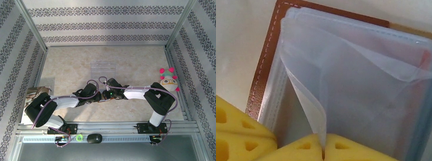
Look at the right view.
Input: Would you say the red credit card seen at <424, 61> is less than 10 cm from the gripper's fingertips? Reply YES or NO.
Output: YES
